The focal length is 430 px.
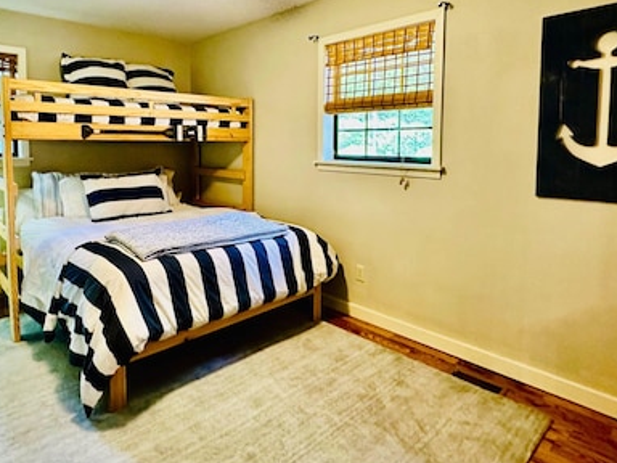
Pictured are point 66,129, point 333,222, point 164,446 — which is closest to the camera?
point 164,446

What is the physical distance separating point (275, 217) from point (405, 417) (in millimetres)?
1984

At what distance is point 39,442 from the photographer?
185cm

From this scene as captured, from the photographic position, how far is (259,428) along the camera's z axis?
2044mm

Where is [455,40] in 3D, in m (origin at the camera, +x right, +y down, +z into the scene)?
(0.85, -1.13, 2.47)

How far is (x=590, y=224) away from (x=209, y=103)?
2.73 metres

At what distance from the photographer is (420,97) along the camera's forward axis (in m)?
2.67

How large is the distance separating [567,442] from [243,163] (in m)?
2.87

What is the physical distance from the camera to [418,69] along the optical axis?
2.67 m

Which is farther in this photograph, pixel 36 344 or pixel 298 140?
pixel 298 140

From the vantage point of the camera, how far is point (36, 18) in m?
3.25

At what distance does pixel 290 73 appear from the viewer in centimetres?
337

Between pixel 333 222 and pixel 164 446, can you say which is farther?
pixel 333 222

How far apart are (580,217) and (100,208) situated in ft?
10.1

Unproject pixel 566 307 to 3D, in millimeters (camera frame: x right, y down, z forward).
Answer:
(1274, 355, 2352)

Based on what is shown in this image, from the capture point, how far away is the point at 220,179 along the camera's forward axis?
4188 millimetres

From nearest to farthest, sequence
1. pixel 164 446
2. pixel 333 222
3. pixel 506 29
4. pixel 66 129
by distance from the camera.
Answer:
1. pixel 164 446
2. pixel 506 29
3. pixel 66 129
4. pixel 333 222

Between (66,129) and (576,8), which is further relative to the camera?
(66,129)

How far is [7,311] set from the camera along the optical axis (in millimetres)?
3124

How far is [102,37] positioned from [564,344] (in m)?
4.20

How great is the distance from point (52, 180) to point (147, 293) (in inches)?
71.7

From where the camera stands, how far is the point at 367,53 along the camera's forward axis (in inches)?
113

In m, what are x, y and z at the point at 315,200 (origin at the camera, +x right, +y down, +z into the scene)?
(0.04, -0.27, 3.40)
